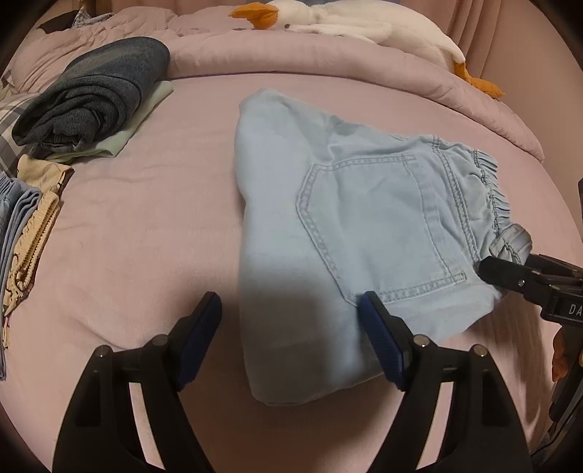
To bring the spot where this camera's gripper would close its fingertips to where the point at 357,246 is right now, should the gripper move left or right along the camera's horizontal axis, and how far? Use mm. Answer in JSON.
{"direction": "right", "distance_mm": 37}

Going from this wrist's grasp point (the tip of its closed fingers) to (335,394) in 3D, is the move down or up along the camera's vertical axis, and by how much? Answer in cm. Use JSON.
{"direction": "down", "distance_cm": 4.8}

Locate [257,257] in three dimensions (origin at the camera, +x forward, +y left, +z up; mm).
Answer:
(101, 16, -9)

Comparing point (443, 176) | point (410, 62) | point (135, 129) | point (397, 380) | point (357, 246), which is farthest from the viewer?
point (410, 62)

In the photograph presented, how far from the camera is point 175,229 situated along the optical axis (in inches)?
5.47

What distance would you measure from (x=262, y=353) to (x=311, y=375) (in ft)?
0.08

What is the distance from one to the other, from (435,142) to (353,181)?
0.322 ft

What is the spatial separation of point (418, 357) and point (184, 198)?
0.17 metres

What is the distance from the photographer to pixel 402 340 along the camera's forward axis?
70 mm

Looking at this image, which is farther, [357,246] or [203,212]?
[203,212]

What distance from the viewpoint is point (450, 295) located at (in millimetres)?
110

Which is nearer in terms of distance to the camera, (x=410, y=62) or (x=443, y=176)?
(x=443, y=176)

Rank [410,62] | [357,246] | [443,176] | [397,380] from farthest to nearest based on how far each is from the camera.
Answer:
[410,62], [443,176], [357,246], [397,380]

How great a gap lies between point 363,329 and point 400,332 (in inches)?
0.99

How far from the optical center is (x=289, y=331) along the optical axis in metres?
0.09

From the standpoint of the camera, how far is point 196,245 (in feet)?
0.44

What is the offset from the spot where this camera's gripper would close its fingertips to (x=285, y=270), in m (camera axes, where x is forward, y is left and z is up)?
(-0.031, 0.003, 0.021)

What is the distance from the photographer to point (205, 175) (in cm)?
16.7

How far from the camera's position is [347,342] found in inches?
3.65

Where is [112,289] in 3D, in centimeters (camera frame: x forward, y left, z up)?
(11.0, 11.9, -3.4)

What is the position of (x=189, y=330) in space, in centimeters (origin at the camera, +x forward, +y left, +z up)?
(7.7, 4.1, -3.6)

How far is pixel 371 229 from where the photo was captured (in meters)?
0.13

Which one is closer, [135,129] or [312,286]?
[312,286]

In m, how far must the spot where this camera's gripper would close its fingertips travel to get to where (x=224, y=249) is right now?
0.05

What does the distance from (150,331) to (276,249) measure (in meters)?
0.09

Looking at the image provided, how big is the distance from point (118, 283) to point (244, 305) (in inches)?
3.72

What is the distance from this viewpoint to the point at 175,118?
0.22 m
